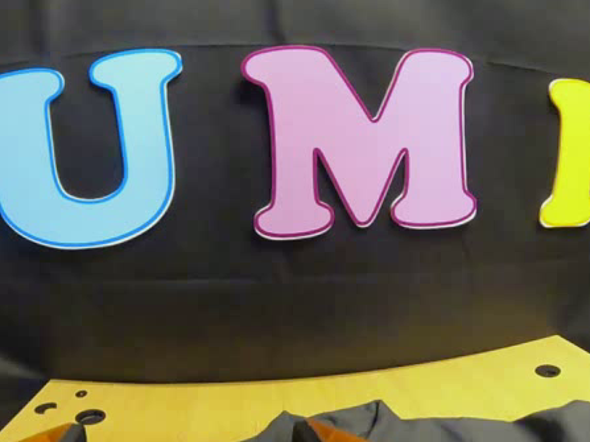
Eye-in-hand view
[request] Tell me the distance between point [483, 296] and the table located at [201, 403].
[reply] Estimated: 54.6 centimeters.
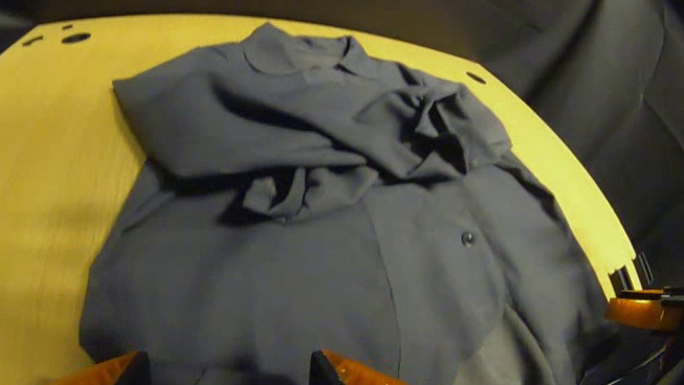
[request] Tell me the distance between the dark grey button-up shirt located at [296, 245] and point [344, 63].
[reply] Estimated: 36.3 centimeters.
